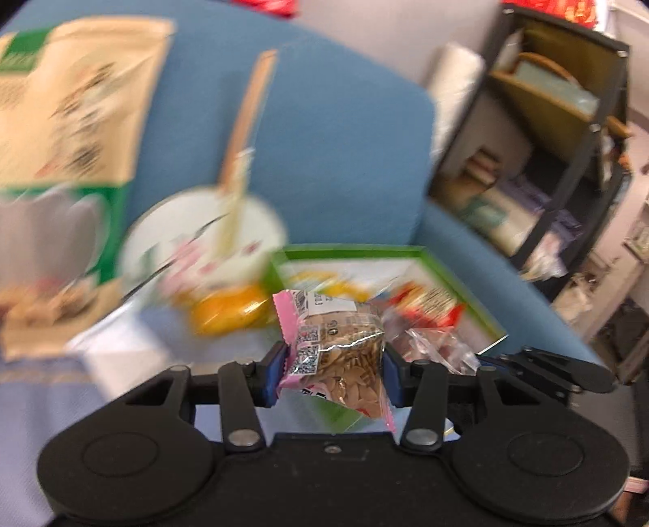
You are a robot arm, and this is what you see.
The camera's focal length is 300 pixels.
Quick one: depth of the green tray seen at 458,284 in cm? Digits only. If something is missing from the image, reply none. -> 45.6
Tell me how far into the scene the round fan sits, measured from the camera. Use cm. Digits only. If something is missing from the image, reply none. -> 30.3
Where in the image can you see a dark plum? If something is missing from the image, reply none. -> none
Where in the image can you see a seed packet? If something is missing from the image, reply none. -> 337,353
